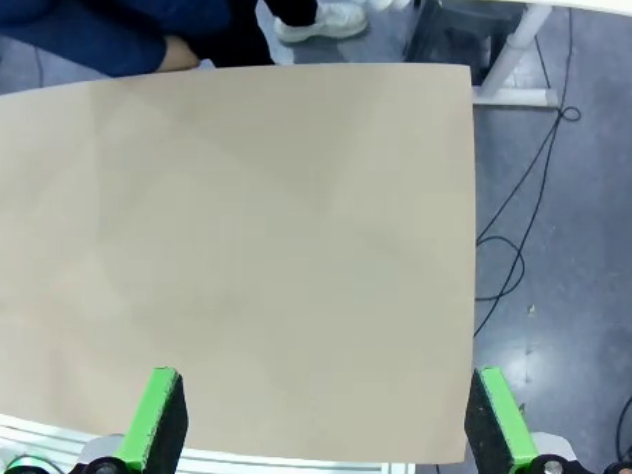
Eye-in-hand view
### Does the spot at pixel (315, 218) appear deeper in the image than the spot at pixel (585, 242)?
No

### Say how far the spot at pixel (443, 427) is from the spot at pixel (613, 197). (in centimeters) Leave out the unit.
125.5

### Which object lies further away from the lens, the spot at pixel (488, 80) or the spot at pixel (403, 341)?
spot at pixel (488, 80)

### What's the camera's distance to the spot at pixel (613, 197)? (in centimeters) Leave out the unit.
153.4

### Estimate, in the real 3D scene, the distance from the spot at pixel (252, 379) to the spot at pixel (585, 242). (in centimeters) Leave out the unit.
129.9

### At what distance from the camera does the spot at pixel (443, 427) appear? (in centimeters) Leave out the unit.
69.4

